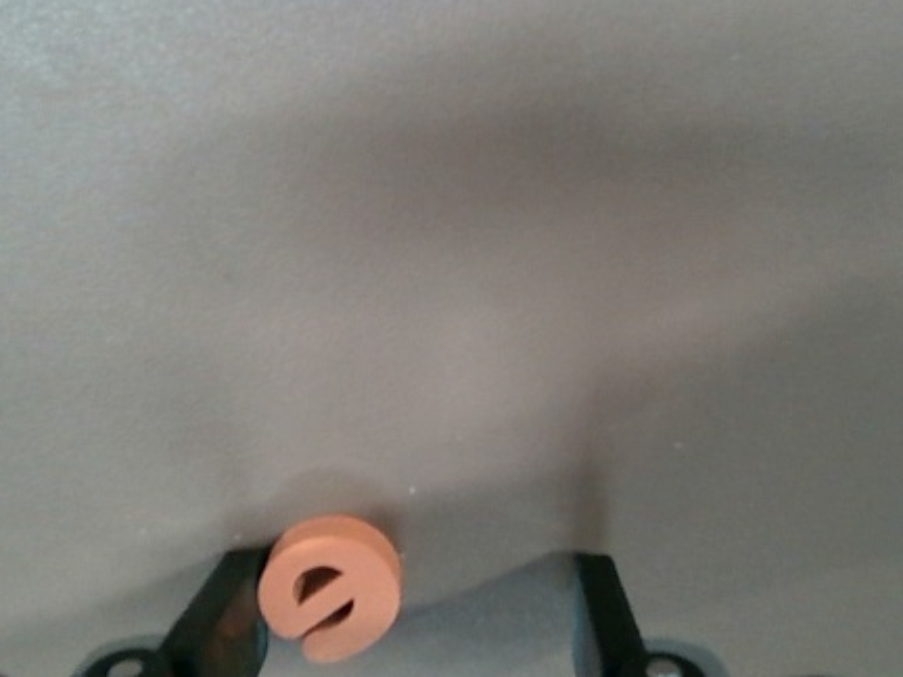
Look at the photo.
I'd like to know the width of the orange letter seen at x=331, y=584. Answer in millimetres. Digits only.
25
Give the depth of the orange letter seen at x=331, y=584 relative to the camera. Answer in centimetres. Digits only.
14
